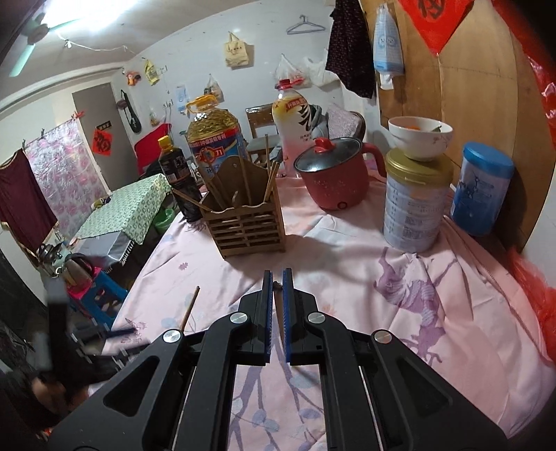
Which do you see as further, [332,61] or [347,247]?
[332,61]

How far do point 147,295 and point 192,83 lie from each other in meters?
2.678

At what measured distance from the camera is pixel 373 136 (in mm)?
1320

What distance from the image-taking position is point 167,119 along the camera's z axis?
7.922ft

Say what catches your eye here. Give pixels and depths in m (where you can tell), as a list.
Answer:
- tin [414, 208]: 0.308 m
- red lidded pot [334, 177]: 0.428 m
- dark sauce bottle [176, 177]: 0.537 m
- large oil bottle [215, 139]: 0.550 m
- slatted wooden utensil holder [243, 226]: 0.411 m
- blue canister [483, 187]

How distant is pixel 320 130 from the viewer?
108.7cm

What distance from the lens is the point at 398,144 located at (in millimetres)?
299

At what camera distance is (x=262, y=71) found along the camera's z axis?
2019 millimetres

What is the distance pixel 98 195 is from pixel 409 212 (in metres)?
2.901

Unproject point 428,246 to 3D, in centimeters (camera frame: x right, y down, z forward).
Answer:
(29.3, 4.8, 34.3)

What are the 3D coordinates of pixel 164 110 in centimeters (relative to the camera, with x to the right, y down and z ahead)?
(-155.1, -152.5, 232.7)

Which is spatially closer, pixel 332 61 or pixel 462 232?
pixel 462 232

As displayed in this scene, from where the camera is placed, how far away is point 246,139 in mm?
2564

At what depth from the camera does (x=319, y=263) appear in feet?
1.297

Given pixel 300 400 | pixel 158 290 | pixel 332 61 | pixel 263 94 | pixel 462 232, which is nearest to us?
pixel 300 400

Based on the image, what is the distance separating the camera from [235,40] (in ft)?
5.420

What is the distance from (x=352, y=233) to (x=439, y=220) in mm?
187

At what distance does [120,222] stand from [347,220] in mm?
1722
